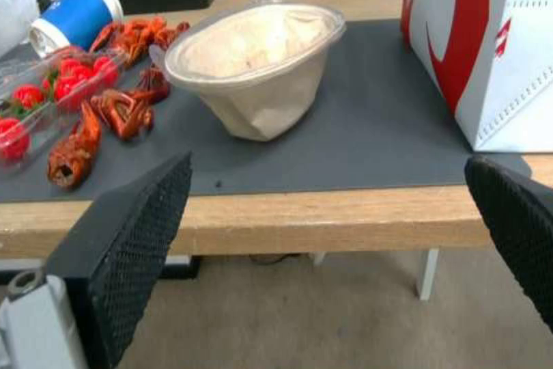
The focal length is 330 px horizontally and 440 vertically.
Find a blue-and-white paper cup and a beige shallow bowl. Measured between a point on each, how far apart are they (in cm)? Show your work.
Blue-and-white paper cup: at (90, 5), depth ≈ 52.8 cm
Beige shallow bowl: at (270, 45), depth ≈ 38.7 cm
Difference across the image ≈ 31.1 cm
Depth difference = 52.8 − 38.7 = 14.1 cm
Total distance = √(difference across the image² + depth difference²) = √(31.1² + 14.1²) = 34.1 cm
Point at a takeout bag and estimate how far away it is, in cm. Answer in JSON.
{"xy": [513, 19], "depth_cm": 24.1}
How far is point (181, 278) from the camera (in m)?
1.220
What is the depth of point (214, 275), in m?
1.222
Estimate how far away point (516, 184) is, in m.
0.097
